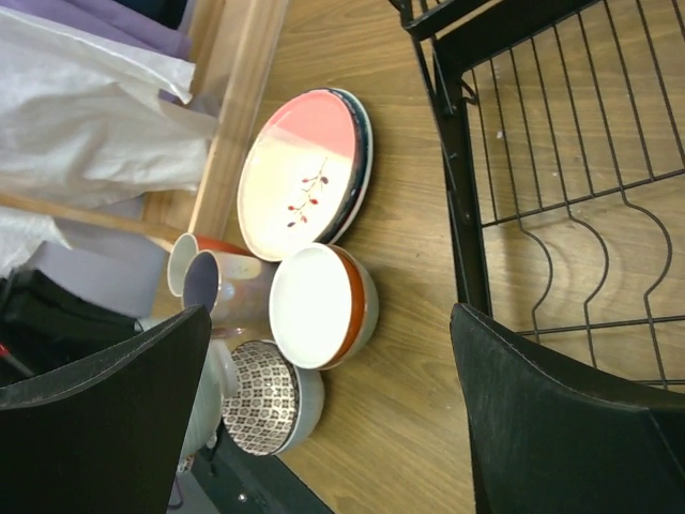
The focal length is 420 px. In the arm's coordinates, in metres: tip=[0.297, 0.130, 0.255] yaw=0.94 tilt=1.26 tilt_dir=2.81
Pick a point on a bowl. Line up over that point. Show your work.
Bowl: pixel (315, 300)
Spot straight below the gripper: (551, 346)
Offset right in the picture ~ -0.195 m
Offset up in the picture ~ 0.052 m
Picture right, in the arm's axes = (cos(yaw), sin(yaw)) = (cos(0.94), sin(0.94)) = (0.590, 0.808)
Picture up, in the arm's axes = (-sin(yaw), cos(yaw)) = (-0.808, 0.590)
Move = offset right * picture right + offset up * picture up = -0.195 * (0.590, 0.808) + 0.052 * (-0.808, 0.590) = (-0.157, -0.127) m
New position = tip + move = (0.297, 0.130) + (-0.157, -0.127) = (0.140, 0.003) m
Distance to move = sqrt((-0.157)**2 + (-0.127)**2) = 0.202 m
Lined up before the move (within 0.02 m)? 0.202 >= 0.02, so no
